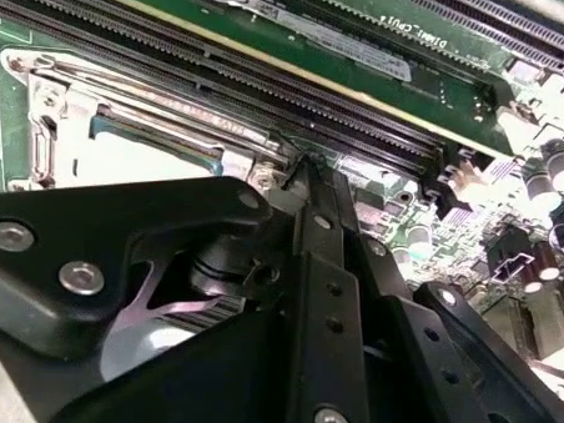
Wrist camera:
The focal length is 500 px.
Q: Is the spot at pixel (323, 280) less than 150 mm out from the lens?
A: Yes.
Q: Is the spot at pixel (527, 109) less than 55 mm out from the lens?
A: No.
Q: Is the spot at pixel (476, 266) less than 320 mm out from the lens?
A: Yes.
